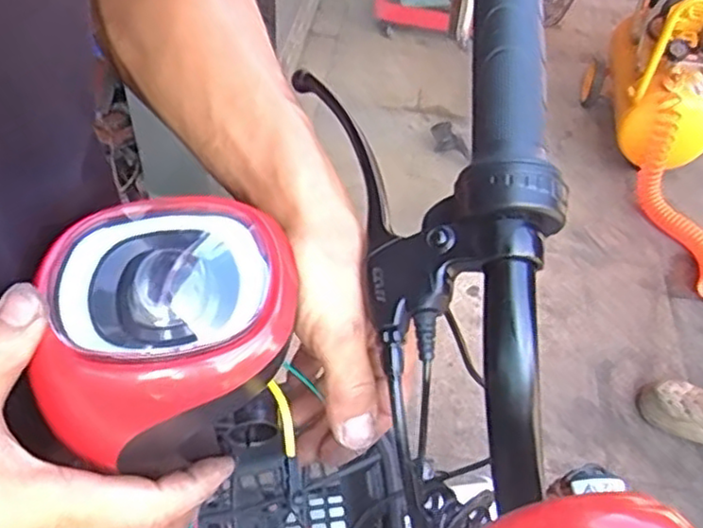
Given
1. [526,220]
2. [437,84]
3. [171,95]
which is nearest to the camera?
[526,220]

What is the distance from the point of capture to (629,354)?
1.49 metres

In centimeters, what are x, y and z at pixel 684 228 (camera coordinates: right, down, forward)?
(82.8, -8.8, 170.1)

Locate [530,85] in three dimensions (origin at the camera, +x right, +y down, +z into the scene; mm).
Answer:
(81, -80, 309)

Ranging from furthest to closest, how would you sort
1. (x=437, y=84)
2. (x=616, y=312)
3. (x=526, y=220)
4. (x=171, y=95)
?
(x=437, y=84)
(x=616, y=312)
(x=171, y=95)
(x=526, y=220)

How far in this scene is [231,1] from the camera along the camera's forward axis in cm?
36.4

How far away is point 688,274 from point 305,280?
61.36 inches

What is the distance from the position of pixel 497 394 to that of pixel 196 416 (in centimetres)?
13.7

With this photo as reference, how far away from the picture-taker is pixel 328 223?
318 mm

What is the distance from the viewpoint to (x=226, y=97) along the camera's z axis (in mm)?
343

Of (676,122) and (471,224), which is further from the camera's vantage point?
(676,122)

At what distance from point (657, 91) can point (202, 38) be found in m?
1.60

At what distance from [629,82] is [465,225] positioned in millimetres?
1649

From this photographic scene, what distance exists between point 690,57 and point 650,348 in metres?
0.71

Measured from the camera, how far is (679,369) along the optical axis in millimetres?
1437

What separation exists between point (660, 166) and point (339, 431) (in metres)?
1.67

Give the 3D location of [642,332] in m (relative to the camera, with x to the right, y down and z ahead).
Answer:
(0.655, 0.154, 1.543)

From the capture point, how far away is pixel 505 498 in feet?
0.99

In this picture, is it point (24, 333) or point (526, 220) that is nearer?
point (24, 333)

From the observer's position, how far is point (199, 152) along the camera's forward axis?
0.35 metres

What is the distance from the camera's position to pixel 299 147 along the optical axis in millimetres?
333

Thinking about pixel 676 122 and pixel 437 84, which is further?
pixel 437 84

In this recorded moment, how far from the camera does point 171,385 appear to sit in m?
0.29
